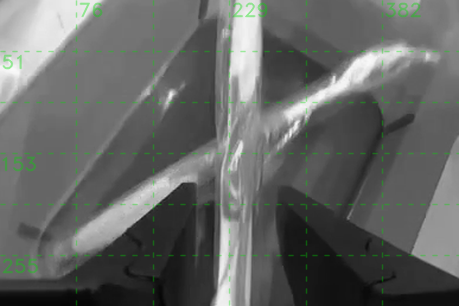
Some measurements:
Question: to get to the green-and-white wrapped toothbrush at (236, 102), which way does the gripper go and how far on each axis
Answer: That's 0.5 cm to the right, 1.4 cm up and 6.4 cm forward.

